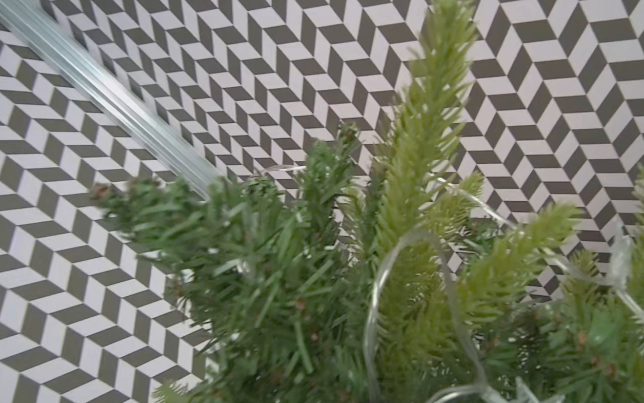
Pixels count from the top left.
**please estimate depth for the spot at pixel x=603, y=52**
11.4 inches

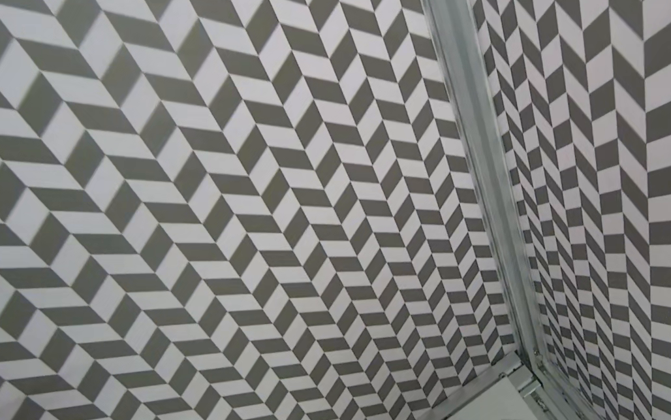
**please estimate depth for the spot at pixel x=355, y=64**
14.7 inches

